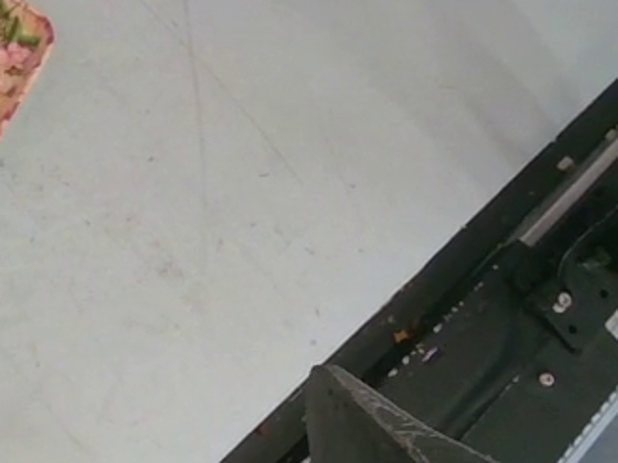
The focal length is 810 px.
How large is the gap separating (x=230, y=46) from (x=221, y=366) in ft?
0.722

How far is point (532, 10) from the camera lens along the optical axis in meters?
0.689

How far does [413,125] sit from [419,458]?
519 mm

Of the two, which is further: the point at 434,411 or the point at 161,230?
the point at 434,411

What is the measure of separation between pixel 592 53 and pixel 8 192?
47.6cm

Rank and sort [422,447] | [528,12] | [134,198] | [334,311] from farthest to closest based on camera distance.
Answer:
[528,12] > [334,311] > [134,198] > [422,447]

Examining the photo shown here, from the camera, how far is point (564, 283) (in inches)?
23.37

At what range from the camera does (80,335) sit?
1.489 ft

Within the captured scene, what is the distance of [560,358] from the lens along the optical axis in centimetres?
58.6

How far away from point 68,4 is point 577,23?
0.408 metres

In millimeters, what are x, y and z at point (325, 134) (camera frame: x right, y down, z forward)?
(7, -65, 570)

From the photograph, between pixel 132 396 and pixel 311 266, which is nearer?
pixel 132 396

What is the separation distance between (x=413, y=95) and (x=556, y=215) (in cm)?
13.3

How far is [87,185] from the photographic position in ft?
1.587

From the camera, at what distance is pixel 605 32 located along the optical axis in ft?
2.347

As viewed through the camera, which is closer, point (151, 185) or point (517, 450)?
point (151, 185)

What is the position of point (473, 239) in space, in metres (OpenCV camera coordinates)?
(0.110, 0.007, 0.601)

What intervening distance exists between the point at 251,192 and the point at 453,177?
0.155 metres

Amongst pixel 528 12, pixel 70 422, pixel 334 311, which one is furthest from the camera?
pixel 528 12

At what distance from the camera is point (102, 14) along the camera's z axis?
20.68 inches

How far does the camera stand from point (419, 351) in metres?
0.546

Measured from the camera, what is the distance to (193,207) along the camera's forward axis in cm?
51.1

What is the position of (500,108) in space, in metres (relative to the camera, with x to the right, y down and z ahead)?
(0.135, -0.090, 0.644)
